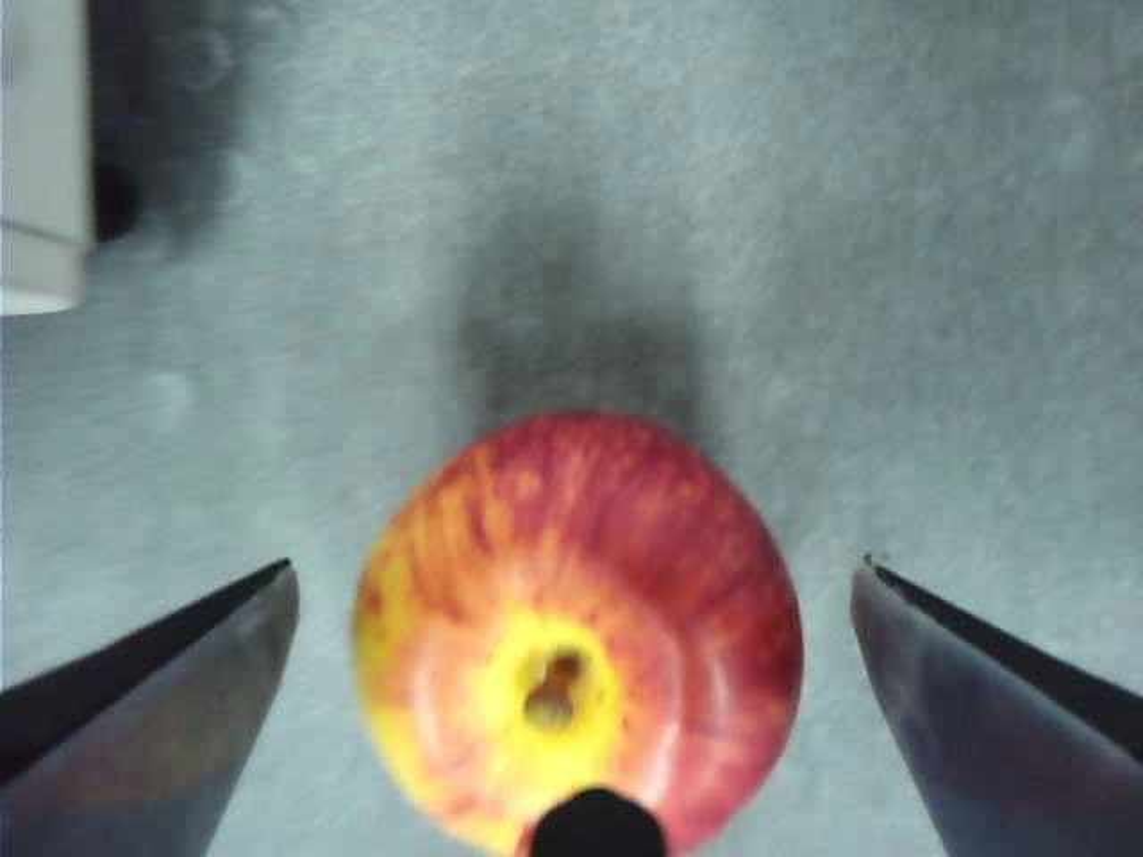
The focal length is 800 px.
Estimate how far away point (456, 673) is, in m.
0.116
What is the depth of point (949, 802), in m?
0.106
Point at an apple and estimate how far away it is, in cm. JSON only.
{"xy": [581, 625], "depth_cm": 11.4}
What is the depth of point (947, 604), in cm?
11.4
